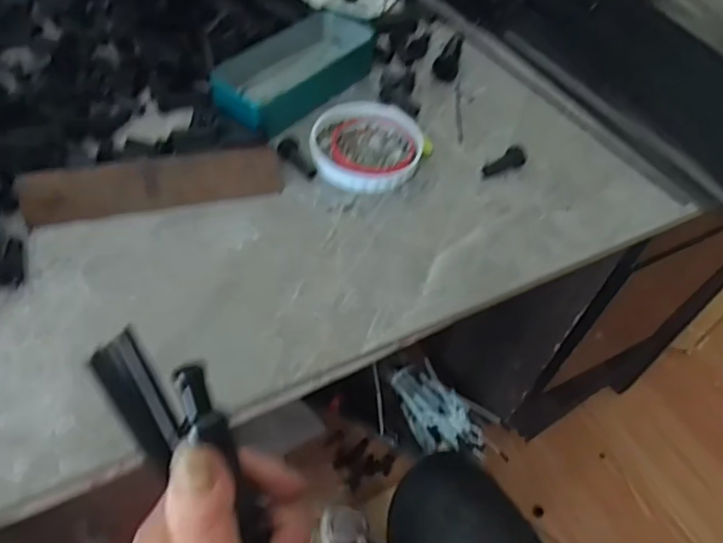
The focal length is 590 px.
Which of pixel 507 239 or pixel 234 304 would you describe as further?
pixel 507 239

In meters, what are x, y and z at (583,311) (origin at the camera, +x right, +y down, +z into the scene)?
(0.292, 0.052, 0.787)

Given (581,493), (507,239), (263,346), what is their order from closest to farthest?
(263,346) → (507,239) → (581,493)

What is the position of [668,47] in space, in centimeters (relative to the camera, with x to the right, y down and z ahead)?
(29.0, -21.1, 56.5)

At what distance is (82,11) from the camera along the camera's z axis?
0.580 m

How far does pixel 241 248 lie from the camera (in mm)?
419

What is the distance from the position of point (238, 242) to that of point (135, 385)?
0.206 meters

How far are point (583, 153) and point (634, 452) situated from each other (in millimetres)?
927

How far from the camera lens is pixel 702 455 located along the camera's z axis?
124.6cm

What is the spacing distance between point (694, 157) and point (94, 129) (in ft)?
1.683

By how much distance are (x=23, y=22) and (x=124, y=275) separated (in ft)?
1.160

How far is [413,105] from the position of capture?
0.541 m

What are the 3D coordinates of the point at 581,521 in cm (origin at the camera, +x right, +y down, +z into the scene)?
(41.3, 46.8, 112.1)

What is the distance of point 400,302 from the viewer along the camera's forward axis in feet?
1.314

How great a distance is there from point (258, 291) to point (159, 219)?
10.0cm

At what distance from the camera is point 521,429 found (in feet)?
3.761

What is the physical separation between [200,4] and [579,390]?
36.88 inches

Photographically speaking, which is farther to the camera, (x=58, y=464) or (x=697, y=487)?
(x=697, y=487)

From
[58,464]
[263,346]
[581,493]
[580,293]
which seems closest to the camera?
[58,464]

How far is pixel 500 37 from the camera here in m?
0.631

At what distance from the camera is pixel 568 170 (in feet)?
1.651

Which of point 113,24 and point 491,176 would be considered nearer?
point 491,176

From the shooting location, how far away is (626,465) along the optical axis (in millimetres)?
1207
